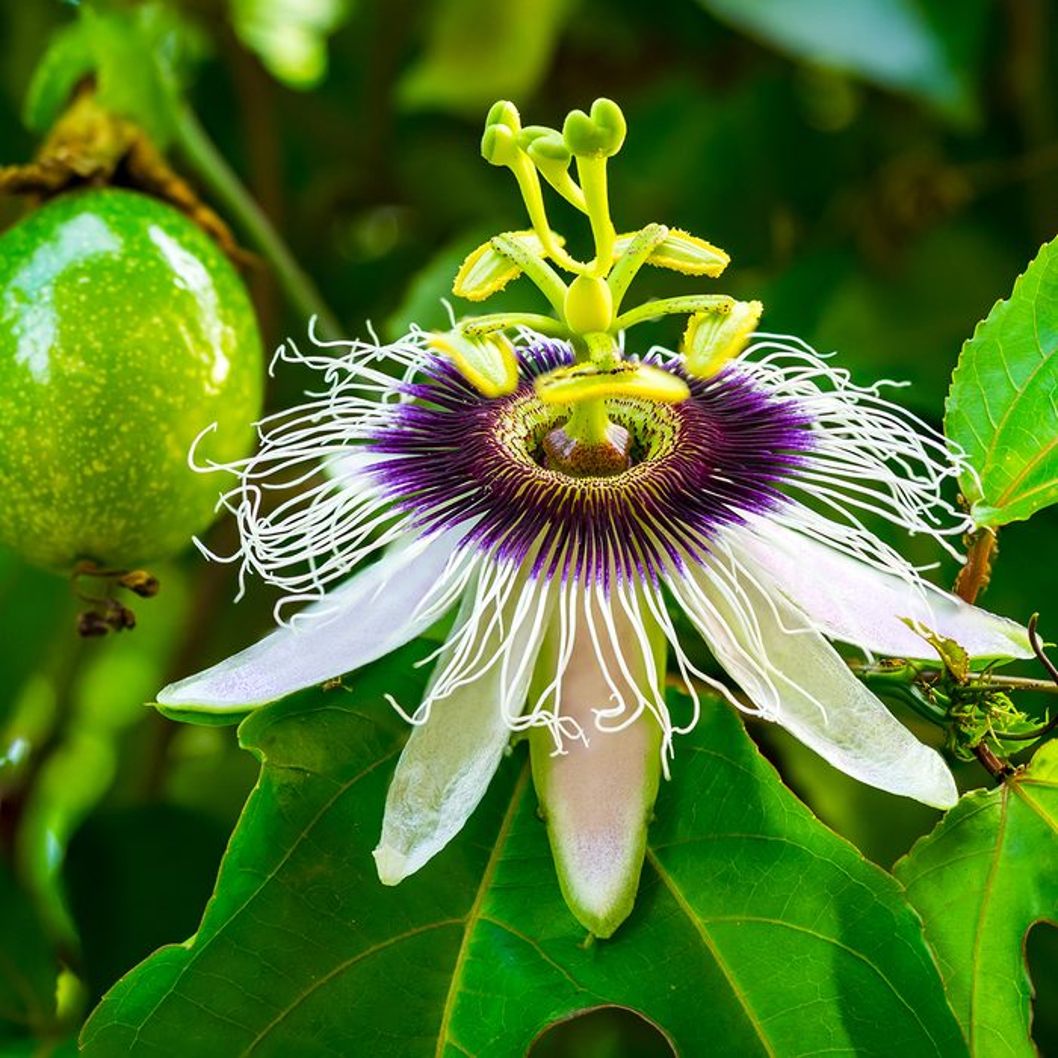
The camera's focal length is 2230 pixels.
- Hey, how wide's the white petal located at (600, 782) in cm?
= 1.0
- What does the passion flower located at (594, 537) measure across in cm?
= 6.9
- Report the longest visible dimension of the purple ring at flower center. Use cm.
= 3.7
